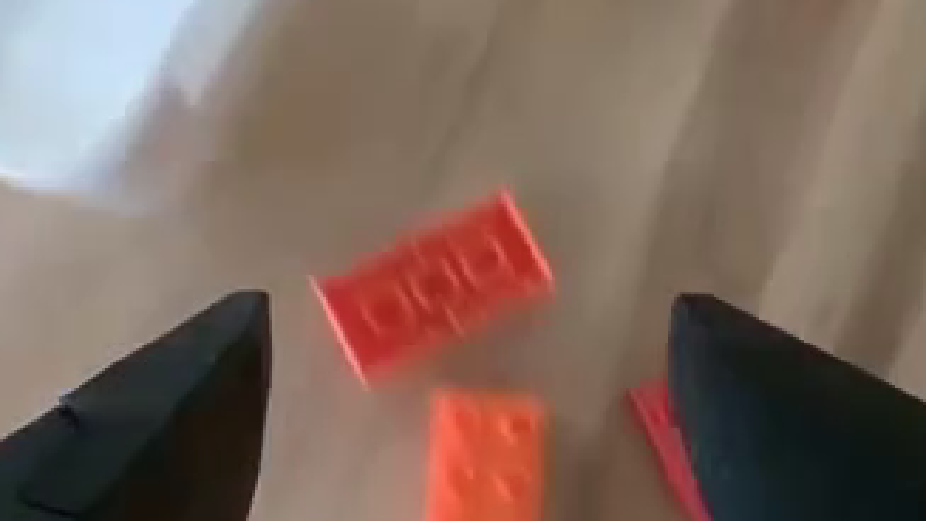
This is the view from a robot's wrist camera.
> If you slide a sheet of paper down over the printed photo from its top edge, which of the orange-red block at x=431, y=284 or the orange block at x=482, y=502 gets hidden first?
the orange-red block
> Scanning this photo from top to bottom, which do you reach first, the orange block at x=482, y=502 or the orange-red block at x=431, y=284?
the orange-red block
